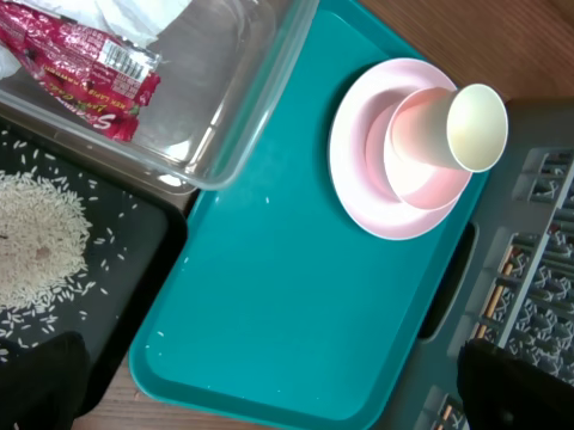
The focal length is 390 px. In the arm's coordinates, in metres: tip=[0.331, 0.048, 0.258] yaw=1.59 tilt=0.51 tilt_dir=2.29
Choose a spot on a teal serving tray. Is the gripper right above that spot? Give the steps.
Teal serving tray: pixel (272, 344)
Spot straight below the gripper: (154, 217)
Offset right in the image ≈ 0.111 m
Offset up in the image ≈ -0.138 m
Image right, in the arm's axes = (cos(yaw), sin(yaw)) = (cos(1.59), sin(1.59)) = (-0.019, 1.000)
Image up, in the arm's axes = (-sin(yaw), cos(yaw)) = (-1.000, -0.019)
Move = offset right · image right + offset up · image up = 0.111 · (-0.019, 1.000) + (-0.138) · (-1.000, -0.019) = (0.136, 0.114) m
New position = tip + move = (0.331, 0.048) + (0.136, 0.114) = (0.467, 0.162) m
Distance to move = √(0.136² + 0.114²) = 0.177 m
Lined up (within 0.02 m)? 0.177 ≥ 0.02, so no
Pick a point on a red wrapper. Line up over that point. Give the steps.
Red wrapper: pixel (91, 71)
Spot straight below the gripper: (154, 217)
Offset right in the image ≈ -0.043 m
Offset up in the image ≈ 0.108 m
Image right, in the arm's axes = (cos(yaw), sin(yaw)) = (cos(1.59), sin(1.59)) = (-0.019, 1.000)
Image up, in the arm's axes = (-sin(yaw), cos(yaw)) = (-1.000, -0.019)
Move = offset right · image right + offset up · image up = -0.043 · (-0.019, 1.000) + 0.108 · (-1.000, -0.019) = (-0.107, -0.045) m
New position = tip + move = (0.331, 0.048) + (-0.107, -0.045) = (0.224, 0.003) m
Distance to move = √((-0.107)² + (-0.045)²) = 0.116 m
Lined up before the move (within 0.02 m)? 0.116 ≥ 0.02, so no
